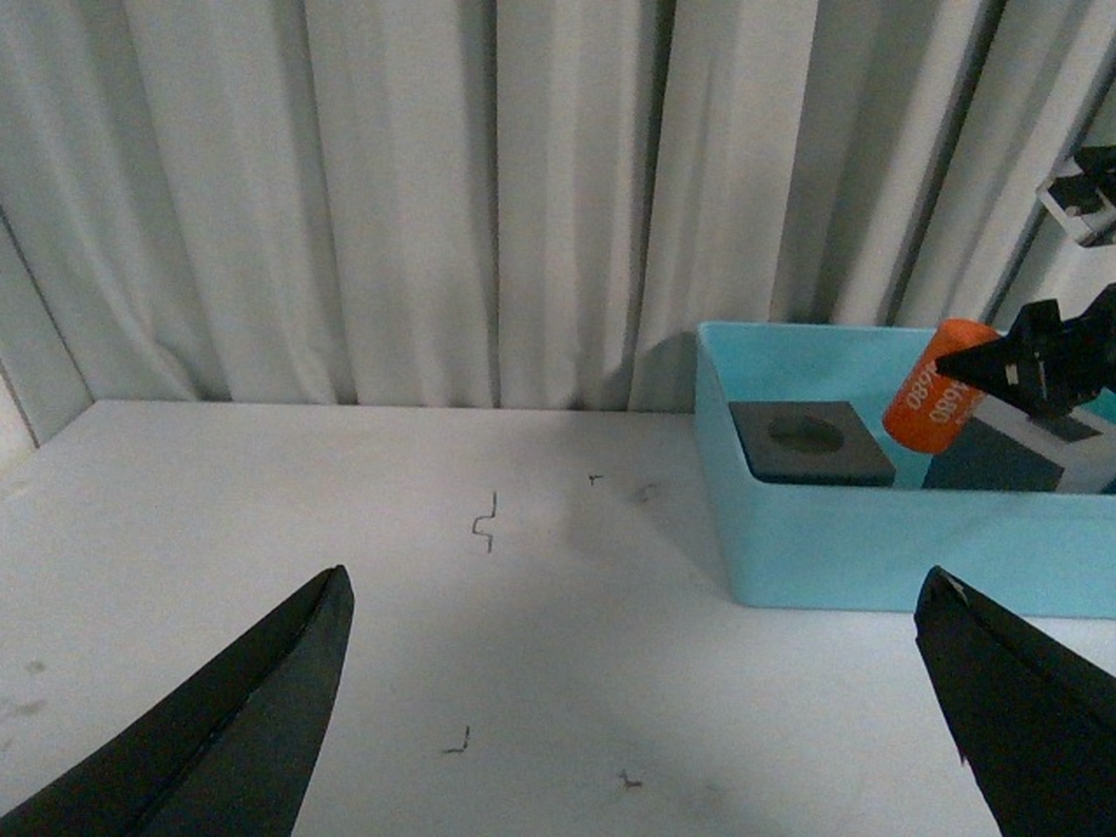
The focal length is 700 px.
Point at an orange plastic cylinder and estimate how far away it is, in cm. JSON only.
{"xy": [932, 408], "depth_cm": 44.7}
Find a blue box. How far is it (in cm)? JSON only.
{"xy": [1033, 565], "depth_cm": 40.9}
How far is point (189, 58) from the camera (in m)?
0.477
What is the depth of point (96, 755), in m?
0.065
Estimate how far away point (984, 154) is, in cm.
51.3
